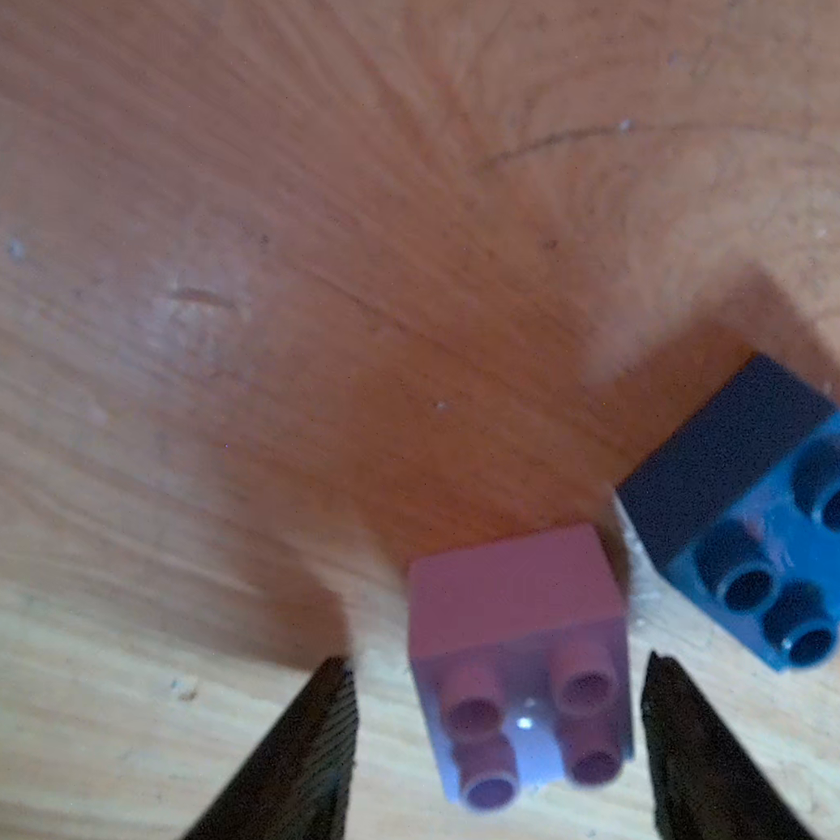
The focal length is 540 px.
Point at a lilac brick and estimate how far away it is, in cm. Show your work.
Location: (519, 659)
Endpoints: (418, 693), (627, 648)
Span in the image = √((627 - 418)² + (693 - 648)²) = 214 px
True span ≈ 3.0 cm
Depth = focal length · true span / span in the image = 540 · 3.0 / 214 = 7.6 cm
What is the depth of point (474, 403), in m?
0.083
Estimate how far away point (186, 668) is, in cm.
9.6
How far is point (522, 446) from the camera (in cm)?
8.7
